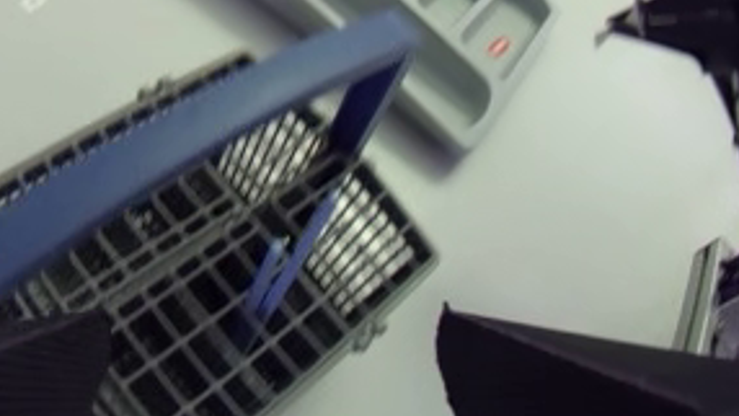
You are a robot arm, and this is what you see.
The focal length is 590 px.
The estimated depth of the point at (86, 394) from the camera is 0.10 metres.
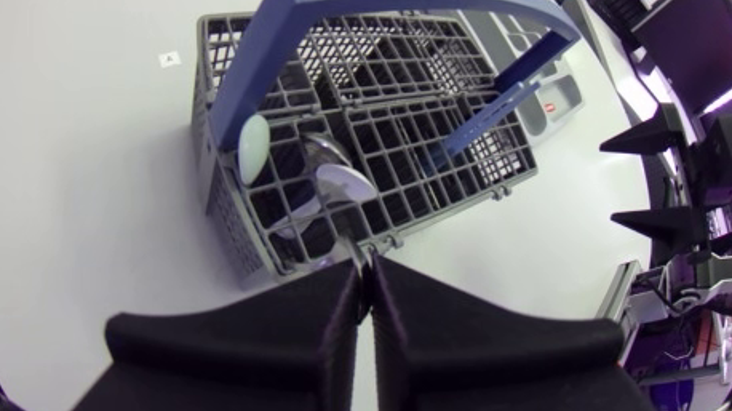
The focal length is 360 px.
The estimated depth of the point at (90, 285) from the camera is 0.20 metres.
